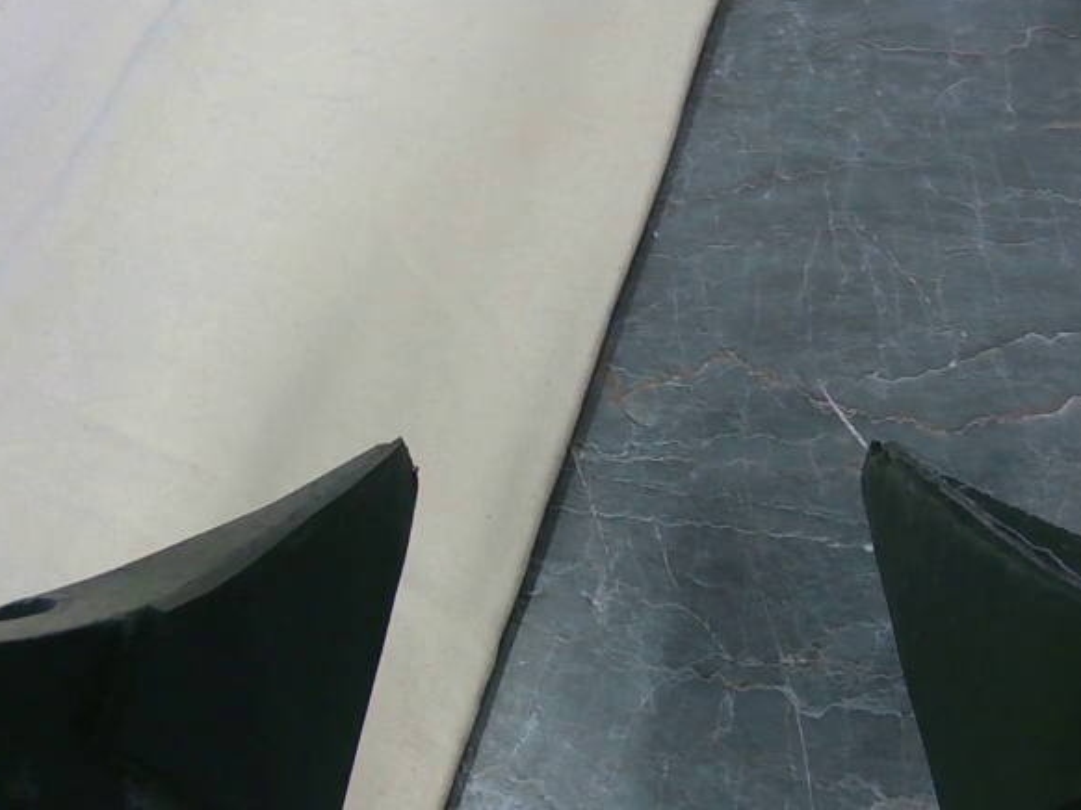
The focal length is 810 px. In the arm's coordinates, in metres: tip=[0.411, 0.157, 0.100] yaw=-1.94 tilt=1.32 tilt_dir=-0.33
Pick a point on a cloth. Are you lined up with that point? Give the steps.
Cloth: pixel (268, 145)
Going straight down, the gripper lands at: (690, 553)
Gap right in the picture ≈ -0.162 m
Gap up in the picture ≈ 0.165 m
Picture right, in the arm's axes = (cos(yaw), sin(yaw)) = (cos(-1.94), sin(-1.94)) = (-0.361, -0.933)
Picture up, in the arm's axes = (-sin(yaw), cos(yaw)) = (0.933, -0.361)
Move = gap right * picture right + gap up * picture up = -0.162 * (-0.361, -0.933) + 0.165 * (0.933, -0.361) = (0.212, 0.092) m
New position = tip + move = (0.411, 0.157) + (0.212, 0.092) = (0.623, 0.249) m
Length of the move = sqrt(0.212^2 + 0.092^2) = 0.231 m
Lined up (within 0.02 m)? 0.231 >= 0.02, so no
